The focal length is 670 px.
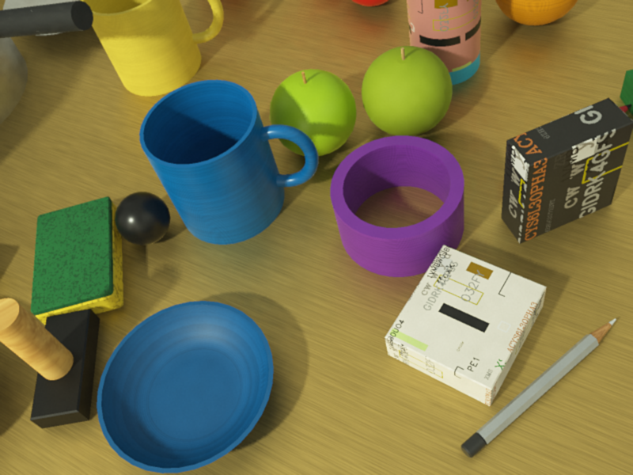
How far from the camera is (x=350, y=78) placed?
620 millimetres

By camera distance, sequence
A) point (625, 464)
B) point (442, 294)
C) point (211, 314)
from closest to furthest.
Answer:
point (625, 464)
point (442, 294)
point (211, 314)

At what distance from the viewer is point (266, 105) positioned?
0.619 metres

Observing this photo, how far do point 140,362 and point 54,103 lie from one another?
1.094 ft

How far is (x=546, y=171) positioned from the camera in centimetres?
42.8

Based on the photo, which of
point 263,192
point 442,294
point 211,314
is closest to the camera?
point 442,294

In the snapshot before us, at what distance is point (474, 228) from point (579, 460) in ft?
0.582

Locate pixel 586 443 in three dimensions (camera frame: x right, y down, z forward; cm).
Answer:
(16.0, 12.2, 39.8)

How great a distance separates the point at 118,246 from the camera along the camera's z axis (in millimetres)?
539

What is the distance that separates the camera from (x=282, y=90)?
0.534 metres

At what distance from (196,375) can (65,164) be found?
0.887 feet

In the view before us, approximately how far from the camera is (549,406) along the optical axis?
414mm

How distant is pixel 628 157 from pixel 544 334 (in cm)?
16.8

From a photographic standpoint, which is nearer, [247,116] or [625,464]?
[625,464]

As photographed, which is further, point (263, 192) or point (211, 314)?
point (263, 192)

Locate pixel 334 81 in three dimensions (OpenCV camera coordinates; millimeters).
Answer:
(14, -124, 532)

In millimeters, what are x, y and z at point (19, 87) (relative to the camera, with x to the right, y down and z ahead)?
(-304, -154, 689)

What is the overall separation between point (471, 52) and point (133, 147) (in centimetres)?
31.2

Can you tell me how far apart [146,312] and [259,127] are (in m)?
0.163

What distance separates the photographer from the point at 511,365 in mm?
432

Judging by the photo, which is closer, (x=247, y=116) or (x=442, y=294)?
(x=442, y=294)

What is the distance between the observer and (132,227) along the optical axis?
20.31 inches

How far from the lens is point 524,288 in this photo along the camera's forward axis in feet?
1.424
